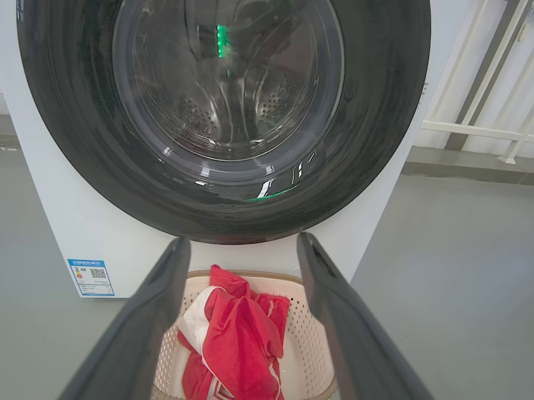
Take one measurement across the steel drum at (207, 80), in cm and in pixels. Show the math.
Actual span: about 28.5 cm
Opposite edges: (117, 80), (340, 80)
Apparent span = 340 - 117 = 223 px
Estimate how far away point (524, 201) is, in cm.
112.4
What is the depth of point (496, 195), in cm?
115.9
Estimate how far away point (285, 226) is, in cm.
42.5
